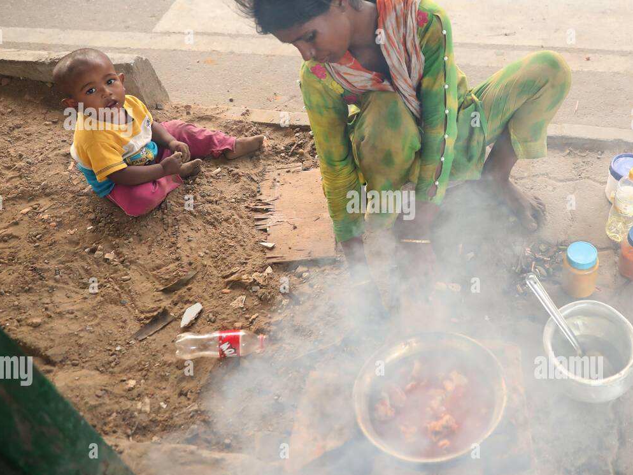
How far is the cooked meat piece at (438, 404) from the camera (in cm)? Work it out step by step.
Edges: (437, 389), (436, 417)
Physical span parallel to the image plane ≈ 10.7 cm
Span in pixels = sqrt((437 - 436)^2 + (417 - 389)^2) = 28 px
Focal length ≈ 560 px
Distance from the camera = focal length * physical span / span in pixels = 560 * 10.7 / 28 = 214.0 cm
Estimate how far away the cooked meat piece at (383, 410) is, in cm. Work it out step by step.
Edges: (385, 395), (385, 422)
Physical span parallel to the image plane ≈ 10.0 cm
Span in pixels = 422 - 395 = 27 px
Distance from the camera = focal length * physical span / span in pixels = 560 * 10.0 / 27 = 207.4 cm
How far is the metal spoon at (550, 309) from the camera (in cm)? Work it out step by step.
Edges: (526, 274), (583, 353)
Physical span parallel to the image plane ≈ 41.7 cm
Span in pixels = sqrt((583 - 526)^2 + (353 - 274)^2) = 97 px
Distance from the camera = focal length * physical span / span in pixels = 560 * 41.7 / 97 = 240.7 cm
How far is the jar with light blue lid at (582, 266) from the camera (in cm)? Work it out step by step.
Edges: (581, 240), (579, 299)
Physical span parallel to the image plane ≈ 28.1 cm
Span in pixels = sqrt((581 - 579)^2 + (299 - 240)^2) = 59 px
Distance from the camera = focal length * physical span / span in pixels = 560 * 28.1 / 59 = 266.7 cm
